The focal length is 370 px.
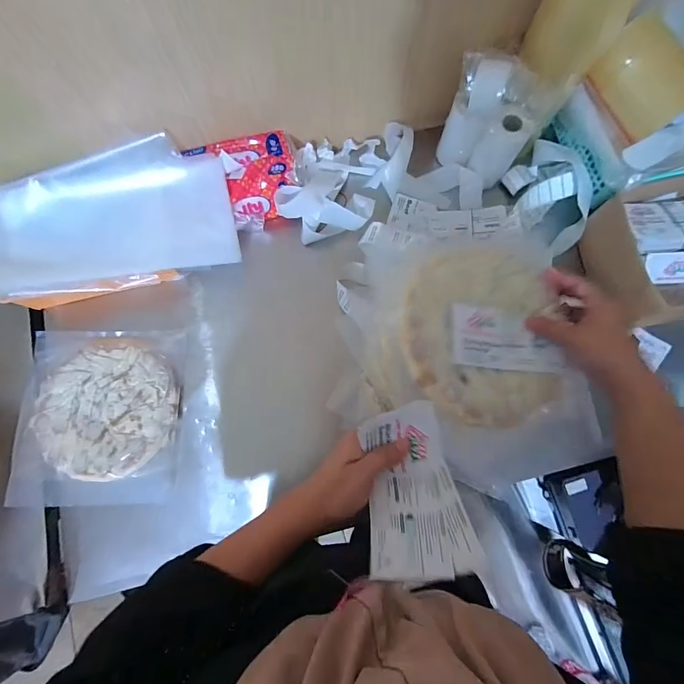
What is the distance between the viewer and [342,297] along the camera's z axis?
21.82 inches

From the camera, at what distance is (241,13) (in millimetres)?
411

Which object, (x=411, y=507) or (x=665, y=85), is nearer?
(x=411, y=507)

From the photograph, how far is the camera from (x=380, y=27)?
0.453 meters

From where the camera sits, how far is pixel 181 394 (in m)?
0.552

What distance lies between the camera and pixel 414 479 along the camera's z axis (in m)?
0.337

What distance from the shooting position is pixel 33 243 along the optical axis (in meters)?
0.545

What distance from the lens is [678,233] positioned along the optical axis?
50.1 centimetres

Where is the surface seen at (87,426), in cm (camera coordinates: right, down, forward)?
(-36.3, 12.0, 52.7)

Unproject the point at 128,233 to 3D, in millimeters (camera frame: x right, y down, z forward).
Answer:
(-328, -166, 566)

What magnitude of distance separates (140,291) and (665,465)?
26.72 inches

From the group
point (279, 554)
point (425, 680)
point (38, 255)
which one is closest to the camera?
point (425, 680)

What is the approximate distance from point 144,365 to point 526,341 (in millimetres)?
515

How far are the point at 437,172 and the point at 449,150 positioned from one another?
3.6cm

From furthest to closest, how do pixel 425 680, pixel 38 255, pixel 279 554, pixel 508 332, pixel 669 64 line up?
1. pixel 38 255
2. pixel 669 64
3. pixel 508 332
4. pixel 279 554
5. pixel 425 680

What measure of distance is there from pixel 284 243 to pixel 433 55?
0.341m

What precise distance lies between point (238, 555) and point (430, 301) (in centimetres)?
29.2

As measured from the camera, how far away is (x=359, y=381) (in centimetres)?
51.5

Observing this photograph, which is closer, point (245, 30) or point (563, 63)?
point (245, 30)

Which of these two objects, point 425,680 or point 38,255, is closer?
point 425,680

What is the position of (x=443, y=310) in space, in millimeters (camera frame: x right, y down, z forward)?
(105, -33, 382)

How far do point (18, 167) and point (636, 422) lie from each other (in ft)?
2.776

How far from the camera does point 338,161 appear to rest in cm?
62.6
